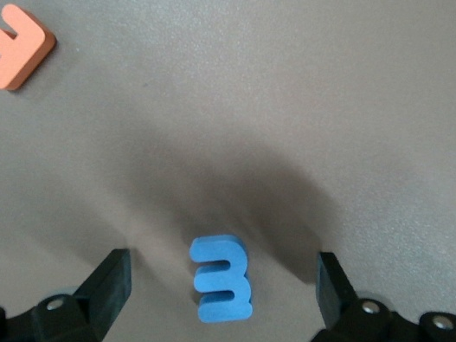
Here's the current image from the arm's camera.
[INFO] the blue letter z distance from camera (inches): 6
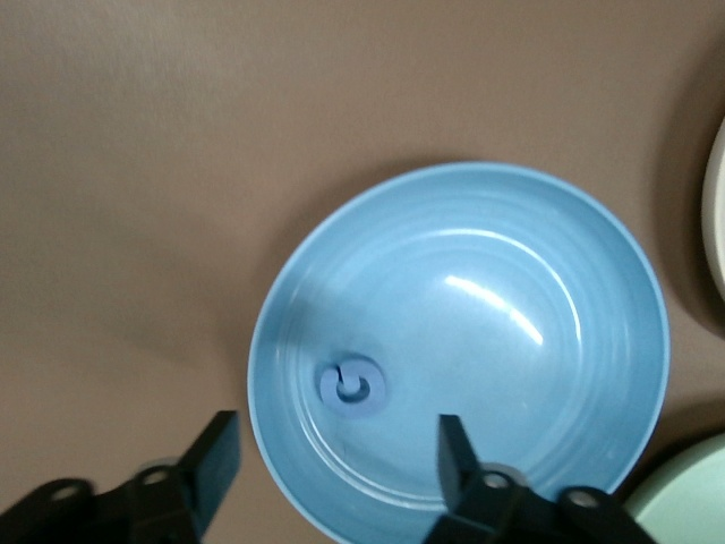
[INFO] the small blue letter near (352, 387) z distance from camera (inches): 8
